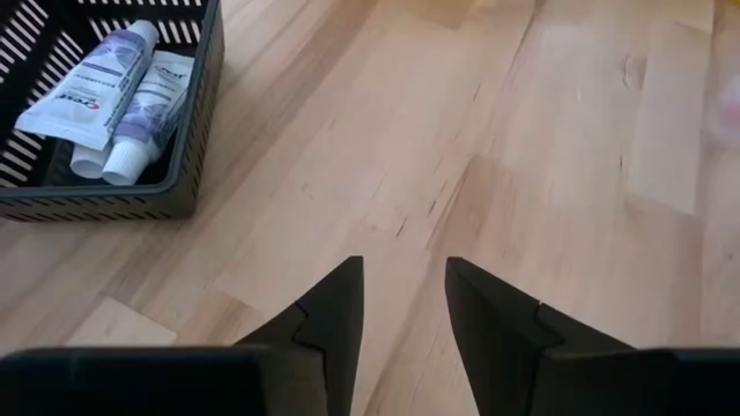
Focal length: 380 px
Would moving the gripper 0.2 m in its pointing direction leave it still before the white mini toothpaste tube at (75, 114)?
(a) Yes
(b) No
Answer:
b
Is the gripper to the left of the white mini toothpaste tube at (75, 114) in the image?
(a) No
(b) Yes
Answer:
a
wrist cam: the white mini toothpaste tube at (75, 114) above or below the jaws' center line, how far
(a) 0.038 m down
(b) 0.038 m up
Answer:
b
